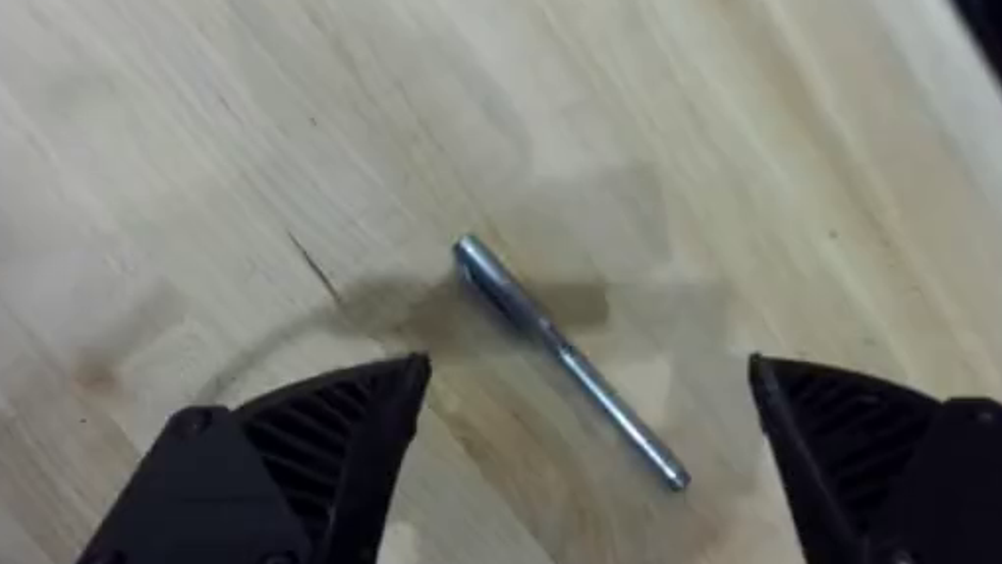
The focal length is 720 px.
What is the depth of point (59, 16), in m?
0.259
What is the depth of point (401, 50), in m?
0.288
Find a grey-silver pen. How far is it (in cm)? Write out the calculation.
Pixel: (484, 272)
Edges: (456, 242), (688, 480)
Apparent span = √((688 - 456)² + (480 - 242)²) = 332 px
Actual span ≈ 14.2 cm
Distance = focal length × actual span / apparent span = 720 × 14.2 / 332 = 30.8 cm
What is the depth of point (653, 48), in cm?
31.5
